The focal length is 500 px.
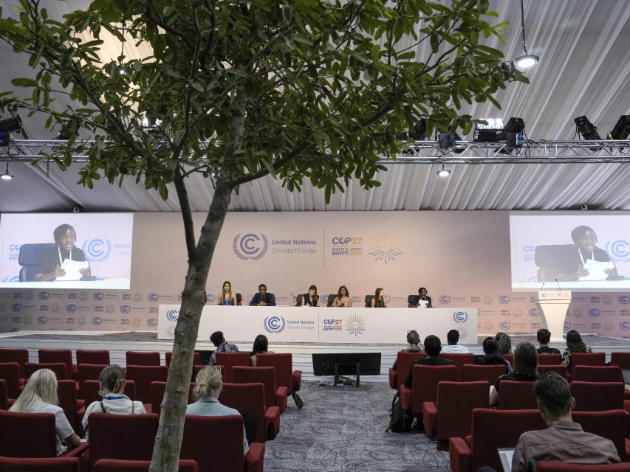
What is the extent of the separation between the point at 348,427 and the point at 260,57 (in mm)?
4465

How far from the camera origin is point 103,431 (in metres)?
2.65

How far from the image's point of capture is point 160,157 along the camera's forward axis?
183 centimetres

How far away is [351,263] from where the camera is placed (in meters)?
12.8

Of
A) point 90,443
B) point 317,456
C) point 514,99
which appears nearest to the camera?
point 90,443

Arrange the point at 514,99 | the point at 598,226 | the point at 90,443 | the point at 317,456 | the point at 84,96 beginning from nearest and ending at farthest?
1. the point at 84,96
2. the point at 90,443
3. the point at 317,456
4. the point at 514,99
5. the point at 598,226

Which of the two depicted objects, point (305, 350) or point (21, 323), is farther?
point (21, 323)

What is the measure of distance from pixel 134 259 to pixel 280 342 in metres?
5.87

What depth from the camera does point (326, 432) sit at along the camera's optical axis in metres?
5.04

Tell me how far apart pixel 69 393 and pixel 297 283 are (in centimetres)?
905

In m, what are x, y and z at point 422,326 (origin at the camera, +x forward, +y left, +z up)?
(9.22, -1.99, -1.67)

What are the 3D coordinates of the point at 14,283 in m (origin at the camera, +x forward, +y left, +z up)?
(13.09, 7.82, -1.24)

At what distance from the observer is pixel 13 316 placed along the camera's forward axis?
13.2m

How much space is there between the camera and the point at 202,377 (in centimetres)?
312

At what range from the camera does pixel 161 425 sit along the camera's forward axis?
5.50 feet

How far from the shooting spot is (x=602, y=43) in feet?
25.6

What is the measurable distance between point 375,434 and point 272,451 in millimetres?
1114

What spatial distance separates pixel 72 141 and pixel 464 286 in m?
12.0

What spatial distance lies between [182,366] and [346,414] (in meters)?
4.58

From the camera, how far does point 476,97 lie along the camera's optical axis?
1.89 meters

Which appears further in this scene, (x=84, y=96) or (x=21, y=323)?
(x=21, y=323)

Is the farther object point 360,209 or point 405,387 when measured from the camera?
point 360,209

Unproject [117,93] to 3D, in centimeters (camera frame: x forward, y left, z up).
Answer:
(196, 77, 56)
